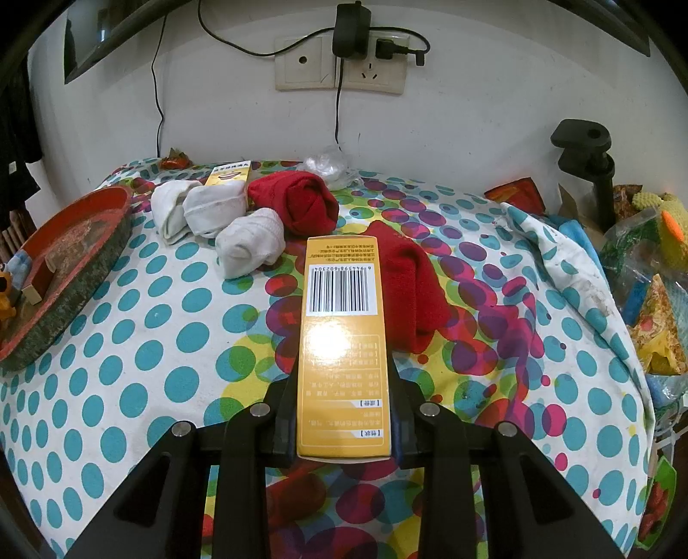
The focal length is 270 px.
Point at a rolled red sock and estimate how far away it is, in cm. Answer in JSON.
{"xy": [297, 202], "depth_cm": 19.7}
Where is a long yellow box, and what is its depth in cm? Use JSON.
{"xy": [340, 344], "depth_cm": 8.8}
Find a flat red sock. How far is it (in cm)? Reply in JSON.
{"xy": [409, 280], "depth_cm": 12.8}
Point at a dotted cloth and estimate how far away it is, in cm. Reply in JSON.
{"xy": [151, 357], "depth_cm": 13.9}
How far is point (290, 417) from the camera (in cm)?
7.5
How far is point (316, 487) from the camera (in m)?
0.098
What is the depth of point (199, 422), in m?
0.116
